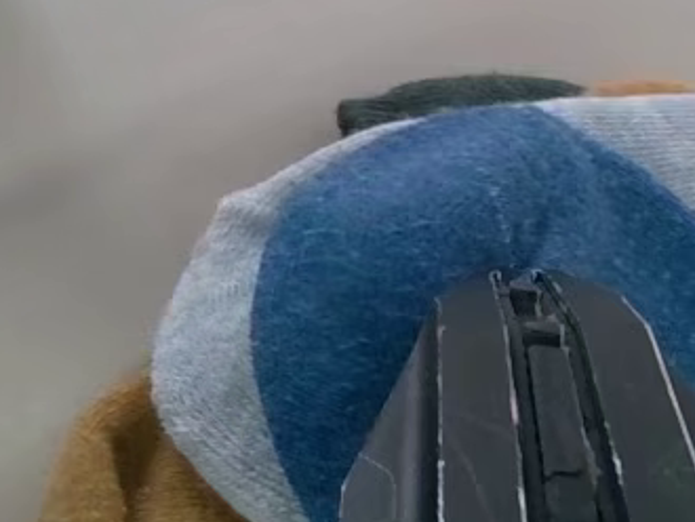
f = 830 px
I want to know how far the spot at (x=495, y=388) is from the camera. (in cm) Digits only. 6.8
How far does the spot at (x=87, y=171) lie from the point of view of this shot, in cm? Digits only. 15.6
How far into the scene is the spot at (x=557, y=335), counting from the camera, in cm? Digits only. 7.7
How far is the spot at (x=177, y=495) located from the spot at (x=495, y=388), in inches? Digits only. 2.0
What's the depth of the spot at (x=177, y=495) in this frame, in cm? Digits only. 10.2
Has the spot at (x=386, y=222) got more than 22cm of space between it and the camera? no
